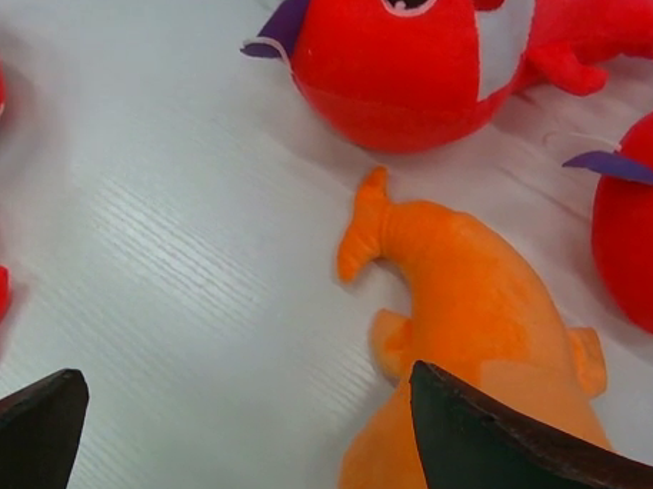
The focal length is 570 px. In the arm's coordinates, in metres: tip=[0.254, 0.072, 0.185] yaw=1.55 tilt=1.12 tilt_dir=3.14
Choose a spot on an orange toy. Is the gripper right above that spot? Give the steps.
Orange toy: at (486, 322)
Spot straight below the gripper: (271, 414)
Gap right in the image ~ 0.096 m
Gap up in the image ~ 0.034 m
Image right, in the arm's axes = (cos(yaw), sin(yaw)) = (cos(1.55), sin(1.55)) = (0.021, 1.000)
Image up, in the arm's axes = (-sin(yaw), cos(yaw)) = (-1.000, 0.021)
Move = gap right * image right + gap up * image up = 0.096 * (0.021, 1.000) + 0.034 * (-1.000, 0.021) = (-0.032, 0.097) m
Target = tip + move = (0.254, 0.072) + (-0.032, 0.097) = (0.222, 0.169) m
Distance to move = sqrt((-0.032)**2 + 0.097**2) = 0.102 m
Lined up (within 0.02 m)? 0.102 >= 0.02, so no
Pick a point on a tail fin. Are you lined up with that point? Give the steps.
Tail fin: at (363, 243)
Spot straight below the gripper: (271, 414)
Gap right in the image ~ 0.051 m
Gap up in the image ~ 0.088 m
Image right, in the arm's axes = (cos(yaw), sin(yaw)) = (cos(1.55), sin(1.55)) = (0.021, 1.000)
Image up, in the arm's axes = (-sin(yaw), cos(yaw)) = (-1.000, 0.021)
Move = gap right * image right + gap up * image up = 0.051 * (0.021, 1.000) + 0.088 * (-1.000, 0.021) = (-0.087, 0.053) m
Target = tip + move = (0.254, 0.072) + (-0.087, 0.053) = (0.167, 0.125) m
Distance to move = sqrt((-0.087)**2 + 0.053**2) = 0.102 m
Lined up (within 0.02 m)? 0.102 >= 0.02, so no
